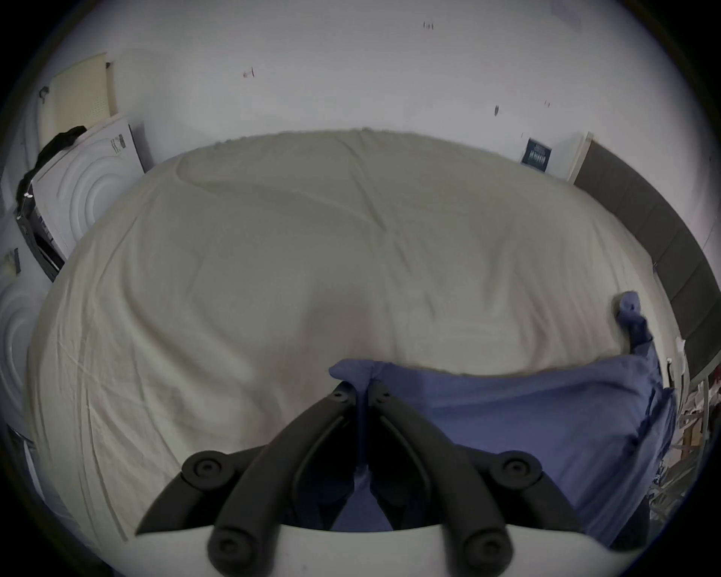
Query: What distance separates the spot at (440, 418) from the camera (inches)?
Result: 4.6
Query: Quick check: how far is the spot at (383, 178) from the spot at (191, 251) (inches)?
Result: 11.2
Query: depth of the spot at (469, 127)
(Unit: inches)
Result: 25.2
